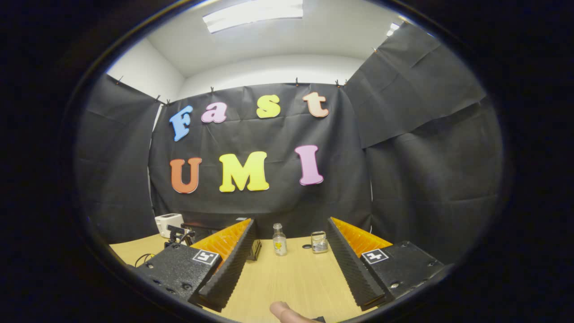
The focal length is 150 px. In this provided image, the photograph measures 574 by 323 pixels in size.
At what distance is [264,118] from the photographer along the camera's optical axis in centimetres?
107.5

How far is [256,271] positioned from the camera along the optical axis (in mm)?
413

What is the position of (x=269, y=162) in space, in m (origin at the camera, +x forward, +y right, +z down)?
(1.006, -0.133, -0.018)

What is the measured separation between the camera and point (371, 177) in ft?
2.89

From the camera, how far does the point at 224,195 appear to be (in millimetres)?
933

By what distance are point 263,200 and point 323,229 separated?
18.64 inches

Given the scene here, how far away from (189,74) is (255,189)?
2.87 m

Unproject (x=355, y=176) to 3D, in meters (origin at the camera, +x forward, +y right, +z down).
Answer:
(0.939, 0.478, 0.100)

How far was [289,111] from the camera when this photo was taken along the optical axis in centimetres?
110.3

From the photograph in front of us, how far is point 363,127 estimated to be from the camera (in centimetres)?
94.8

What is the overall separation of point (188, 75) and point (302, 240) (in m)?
3.36

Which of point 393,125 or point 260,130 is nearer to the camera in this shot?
point 393,125

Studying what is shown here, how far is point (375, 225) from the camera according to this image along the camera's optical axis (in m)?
0.79

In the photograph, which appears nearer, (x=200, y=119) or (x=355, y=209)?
(x=355, y=209)

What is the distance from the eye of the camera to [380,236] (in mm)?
703

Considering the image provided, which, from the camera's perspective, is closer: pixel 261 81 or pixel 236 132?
pixel 236 132

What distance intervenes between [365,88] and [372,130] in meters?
0.39

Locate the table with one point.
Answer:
(291,278)
